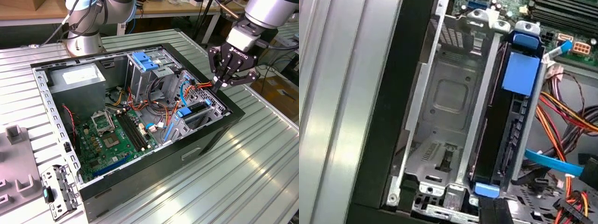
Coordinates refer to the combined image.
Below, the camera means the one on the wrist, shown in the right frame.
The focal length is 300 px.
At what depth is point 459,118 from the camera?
0.36 meters

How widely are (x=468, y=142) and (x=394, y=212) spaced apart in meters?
0.07

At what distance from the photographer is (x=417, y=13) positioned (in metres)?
0.18

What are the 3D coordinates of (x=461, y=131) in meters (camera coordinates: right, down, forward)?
(0.017, 0.023, 0.360)

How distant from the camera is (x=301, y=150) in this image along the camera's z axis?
38.0cm

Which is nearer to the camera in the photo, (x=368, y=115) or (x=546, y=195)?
(x=546, y=195)

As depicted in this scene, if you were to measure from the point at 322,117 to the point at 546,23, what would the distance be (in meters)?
0.29

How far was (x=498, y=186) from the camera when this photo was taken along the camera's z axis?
207 mm

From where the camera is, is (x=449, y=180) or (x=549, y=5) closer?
(x=449, y=180)

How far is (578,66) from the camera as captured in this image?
0.34 metres

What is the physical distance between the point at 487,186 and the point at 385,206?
67mm

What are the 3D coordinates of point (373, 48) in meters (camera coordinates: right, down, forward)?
(-0.090, -0.076, 0.366)

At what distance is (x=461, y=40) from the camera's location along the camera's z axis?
292 millimetres

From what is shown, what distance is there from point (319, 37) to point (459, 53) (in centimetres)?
17.0

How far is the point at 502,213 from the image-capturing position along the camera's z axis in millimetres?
134

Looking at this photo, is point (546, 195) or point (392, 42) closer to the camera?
point (392, 42)

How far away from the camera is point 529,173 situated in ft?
0.97
